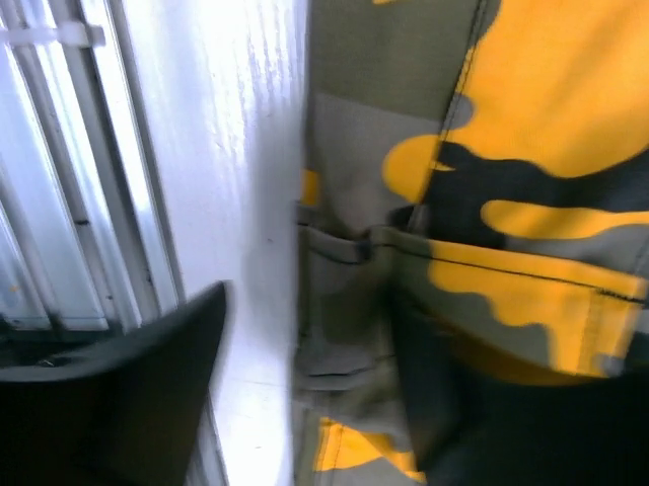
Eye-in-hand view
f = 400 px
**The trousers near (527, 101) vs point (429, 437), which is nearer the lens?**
point (429, 437)

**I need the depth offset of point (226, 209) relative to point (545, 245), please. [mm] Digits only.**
22

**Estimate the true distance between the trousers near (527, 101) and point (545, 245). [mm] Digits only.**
47

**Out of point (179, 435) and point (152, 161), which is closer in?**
point (179, 435)

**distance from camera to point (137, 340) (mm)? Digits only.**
90

